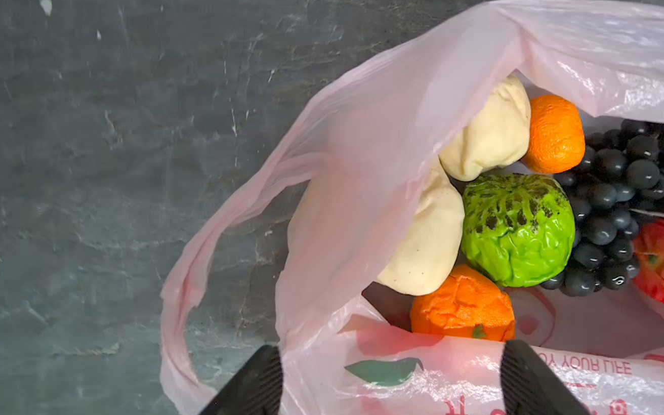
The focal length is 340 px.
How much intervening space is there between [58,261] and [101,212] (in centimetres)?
3.3

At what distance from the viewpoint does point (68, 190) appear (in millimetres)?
236

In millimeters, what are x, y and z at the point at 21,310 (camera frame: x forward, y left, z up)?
(233, 171, -53)

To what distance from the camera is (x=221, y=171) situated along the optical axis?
240 mm

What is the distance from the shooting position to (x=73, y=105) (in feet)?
0.782

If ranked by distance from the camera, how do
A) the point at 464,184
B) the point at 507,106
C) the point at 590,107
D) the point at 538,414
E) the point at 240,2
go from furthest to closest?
1. the point at 240,2
2. the point at 464,184
3. the point at 507,106
4. the point at 590,107
5. the point at 538,414

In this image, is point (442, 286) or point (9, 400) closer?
point (442, 286)

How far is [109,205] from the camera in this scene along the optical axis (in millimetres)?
237

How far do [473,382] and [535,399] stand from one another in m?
0.119

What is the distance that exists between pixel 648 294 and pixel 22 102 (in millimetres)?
435

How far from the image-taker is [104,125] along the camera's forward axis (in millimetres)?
239

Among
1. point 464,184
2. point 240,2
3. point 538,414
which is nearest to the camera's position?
point 538,414

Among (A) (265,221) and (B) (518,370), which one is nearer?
(B) (518,370)

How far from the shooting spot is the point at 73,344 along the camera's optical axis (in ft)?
0.765

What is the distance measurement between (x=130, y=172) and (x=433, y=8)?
241 millimetres

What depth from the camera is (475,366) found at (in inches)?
7.06

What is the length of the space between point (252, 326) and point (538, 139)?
0.217 meters

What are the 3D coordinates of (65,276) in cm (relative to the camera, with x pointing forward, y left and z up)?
(23.4, 15.2, -3.6)

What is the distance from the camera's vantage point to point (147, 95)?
0.240 m

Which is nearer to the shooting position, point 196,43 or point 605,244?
point 605,244

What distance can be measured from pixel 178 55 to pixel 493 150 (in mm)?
215

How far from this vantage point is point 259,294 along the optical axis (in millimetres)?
238

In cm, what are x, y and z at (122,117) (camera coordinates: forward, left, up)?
(23.9, 13.0, 5.5)
